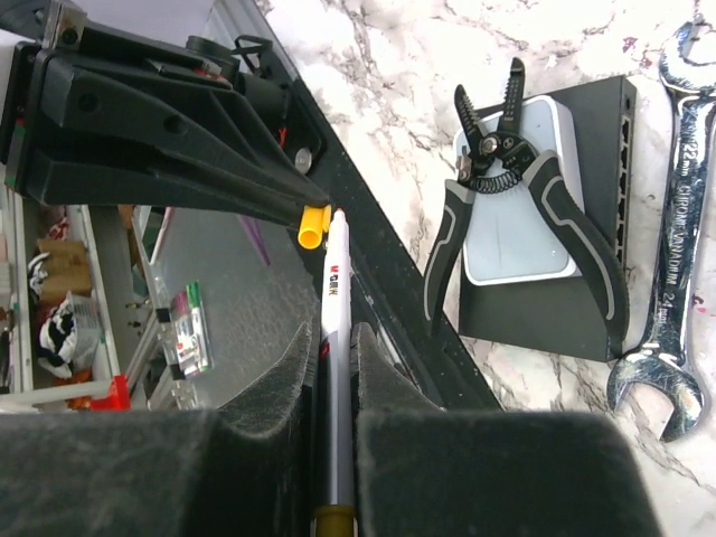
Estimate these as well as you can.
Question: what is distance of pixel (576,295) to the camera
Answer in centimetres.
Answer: 25.0

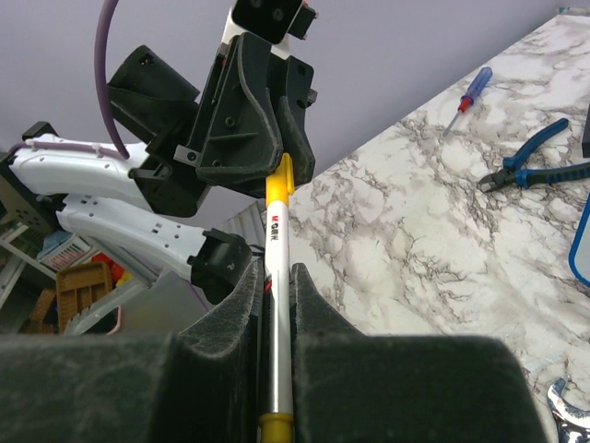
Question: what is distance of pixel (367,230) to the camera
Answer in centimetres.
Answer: 57.4

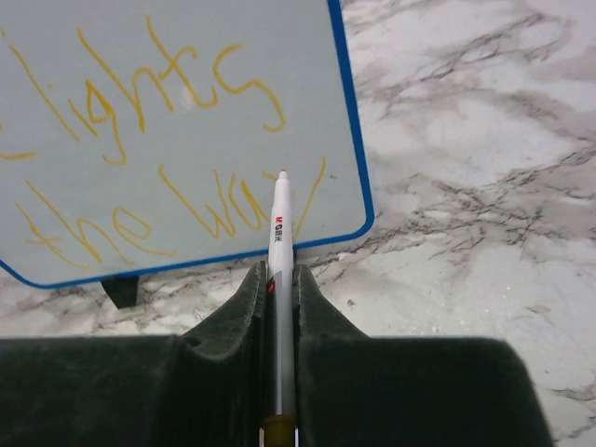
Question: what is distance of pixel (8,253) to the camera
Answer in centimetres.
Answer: 28.2

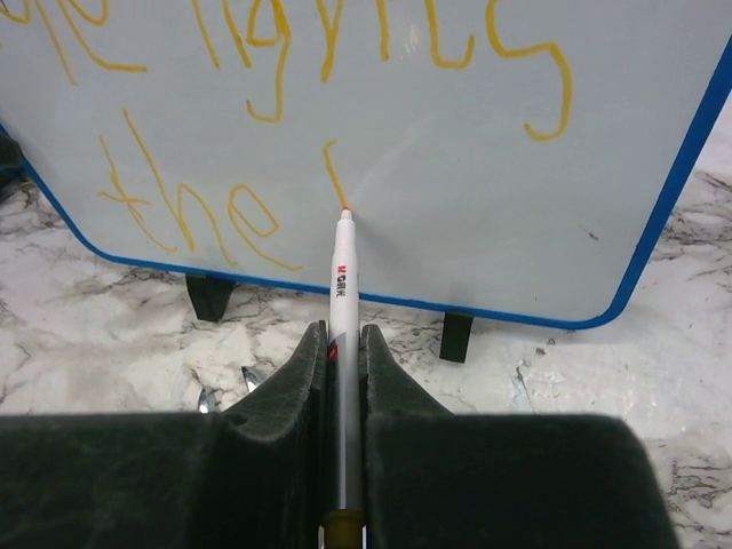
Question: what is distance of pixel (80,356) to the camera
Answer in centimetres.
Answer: 27.8

